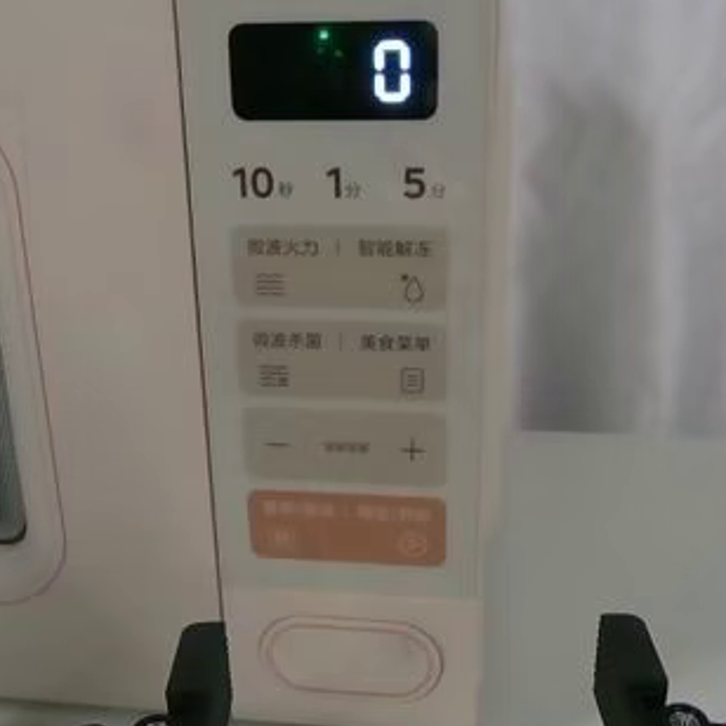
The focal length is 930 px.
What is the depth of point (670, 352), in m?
0.622
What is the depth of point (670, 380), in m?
0.628
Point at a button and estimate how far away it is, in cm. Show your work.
Location: (352, 654)
Opposite edges: (261, 649), (442, 663)
Size in pixels = sqrt((442 - 261)**2 + (663 - 649)**2) = 182 px
True size ~ 5.8 cm
Depth = focal length * true size / size in pixels = 930 * 5.8 / 182 = 29.6 cm
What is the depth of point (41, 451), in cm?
28.6
